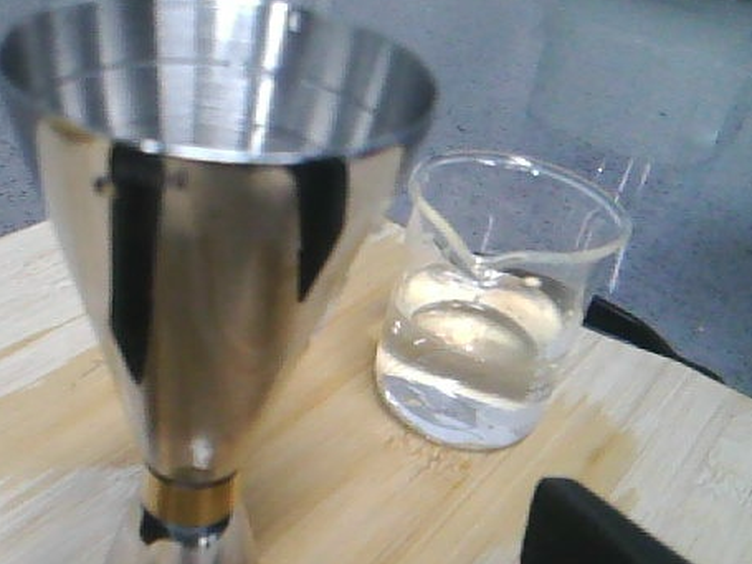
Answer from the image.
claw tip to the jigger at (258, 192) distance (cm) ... 6
